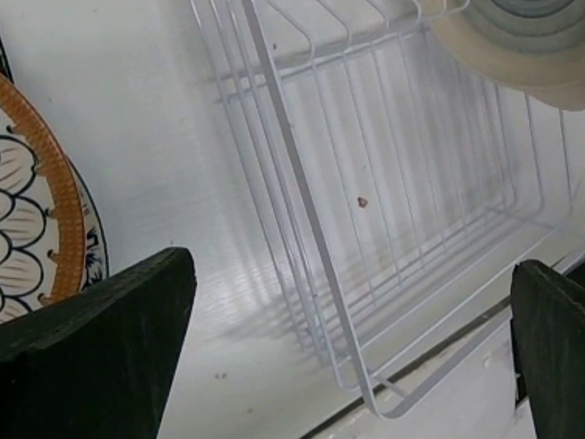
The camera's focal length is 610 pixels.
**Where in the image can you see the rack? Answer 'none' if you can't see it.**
column 342, row 129

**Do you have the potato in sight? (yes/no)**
No.

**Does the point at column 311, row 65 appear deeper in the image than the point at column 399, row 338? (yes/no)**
No.

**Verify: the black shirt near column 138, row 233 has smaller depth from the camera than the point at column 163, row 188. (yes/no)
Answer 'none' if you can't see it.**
none

